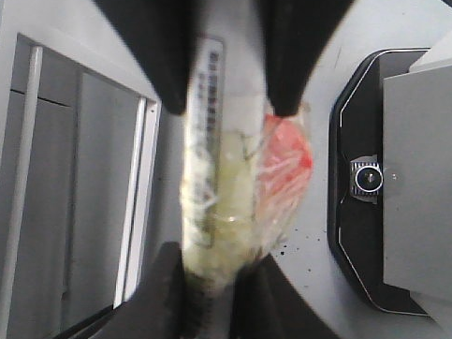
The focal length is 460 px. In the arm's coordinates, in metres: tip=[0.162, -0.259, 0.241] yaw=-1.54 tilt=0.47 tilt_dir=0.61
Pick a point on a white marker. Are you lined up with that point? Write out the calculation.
White marker: pixel (217, 110)
Spot straight below the gripper: (214, 278)
Gap right in the picture ≈ 0.008 m
Gap up in the picture ≈ 0.038 m
Picture right, in the arm's axes = (cos(yaw), sin(yaw)) = (cos(-1.54), sin(-1.54)) = (0.031, -1.000)
Picture up, in the arm's axes = (-sin(yaw), cos(yaw)) = (1.000, 0.031)
Move = gap right × picture right + gap up × picture up = 0.008 × (0.031, -1.000) + 0.038 × (1.000, 0.031) = (0.038, -0.007) m
Target = tip + move = (0.162, -0.259) + (0.038, -0.007) = (0.200, -0.266) m
Distance to move = √(0.038² + (-0.007)²) = 0.039 m
Lined up (within 0.02 m)? 0.039 ≥ 0.02, so no
